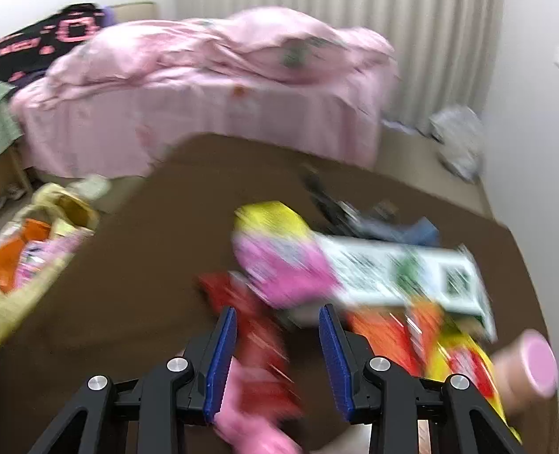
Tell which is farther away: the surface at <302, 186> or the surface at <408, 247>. I think the surface at <302, 186>.
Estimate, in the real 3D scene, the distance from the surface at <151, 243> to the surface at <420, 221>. 30.4 centimetres or so.
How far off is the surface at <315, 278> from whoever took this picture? It's roughly 17.7 centimetres from the lens.
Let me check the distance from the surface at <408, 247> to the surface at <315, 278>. 9.4 centimetres or so.
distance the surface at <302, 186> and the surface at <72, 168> Best guess: 106.1 centimetres.
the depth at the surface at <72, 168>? The depth is 87.6 centimetres.
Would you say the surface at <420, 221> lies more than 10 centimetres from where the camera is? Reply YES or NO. YES
